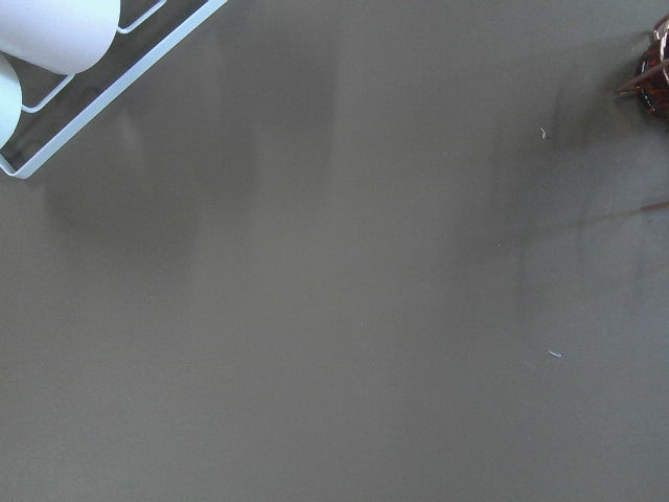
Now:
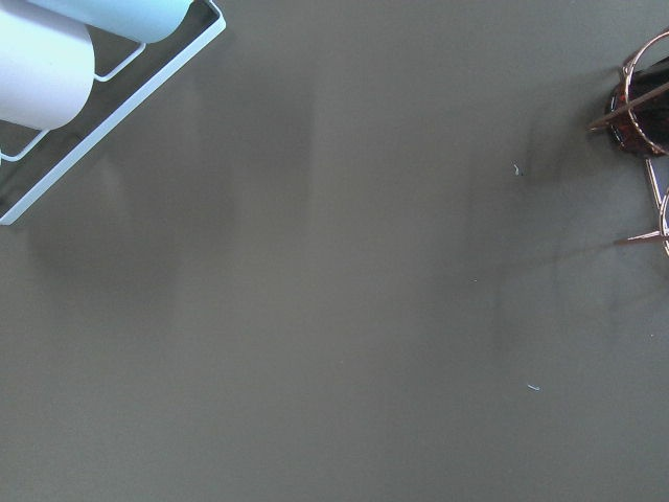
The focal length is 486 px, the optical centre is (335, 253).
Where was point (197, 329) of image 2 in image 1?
[215, 289]
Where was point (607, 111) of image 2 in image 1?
[638, 74]
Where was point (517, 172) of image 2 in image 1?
[544, 136]
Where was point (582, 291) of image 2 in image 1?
[607, 258]
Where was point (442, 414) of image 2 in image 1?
[462, 380]
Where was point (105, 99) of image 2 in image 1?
[124, 53]
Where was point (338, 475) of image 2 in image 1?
[355, 439]
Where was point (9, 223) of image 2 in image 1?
[25, 177]
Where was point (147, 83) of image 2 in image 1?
[169, 36]
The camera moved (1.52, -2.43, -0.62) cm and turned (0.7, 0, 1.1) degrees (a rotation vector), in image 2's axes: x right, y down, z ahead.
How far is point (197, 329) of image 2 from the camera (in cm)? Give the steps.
Same point in image 1: (215, 289)
Lens distortion: small
Without the rotation = (215, 289) rotated by (-0.7, 0, -1.1) degrees = (216, 297)
Shift in y = 297 − 329 = -32 px
Pixels from centre = 297 − 253 = 44 px
Depth = (focal length × move down − pixels from centre × move ahead) ÷ shift = (486 × (-2.43) − 44 × (-0.62)) ÷ (-32) = (-1180.98 − (-27.28)) ÷ (-32) = -1153.7 ÷ (-32) = 36.1 cm
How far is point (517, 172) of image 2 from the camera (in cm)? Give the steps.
Same point in image 1: (544, 136)
Lens distortion: small
Without the rotation = (544, 136) rotated by (-0.7, 0, -1.1) degrees = (541, 138)
Shift in y = 138 − 172 = -34 px
Pixels from centre = 138 − 253 = -115 px
Depth = (focal length × move down − pixels from centre × move ahead) ÷ shift = (486 × (-2.43) − (-115) × (-0.62)) ÷ (-34) = (-1180.98 − 71.3) ÷ (-34) = -1252.28 ÷ (-34) = 36.8 cm
